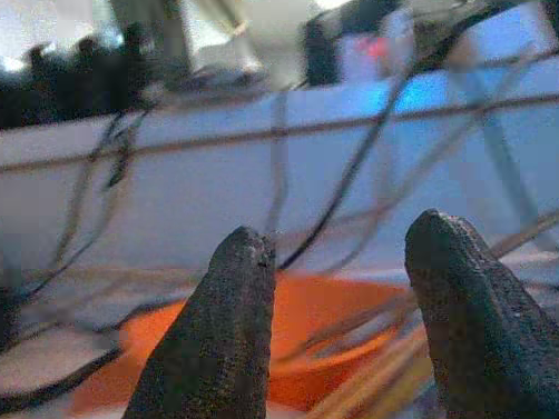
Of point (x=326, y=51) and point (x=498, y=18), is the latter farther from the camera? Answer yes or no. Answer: no
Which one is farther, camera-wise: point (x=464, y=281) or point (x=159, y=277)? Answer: Probably point (x=159, y=277).
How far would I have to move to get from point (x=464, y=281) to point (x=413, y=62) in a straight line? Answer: Roughly 0.405 m.
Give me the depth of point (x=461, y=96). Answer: Depth: 0.415 m.
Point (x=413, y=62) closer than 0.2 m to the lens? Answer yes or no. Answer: no
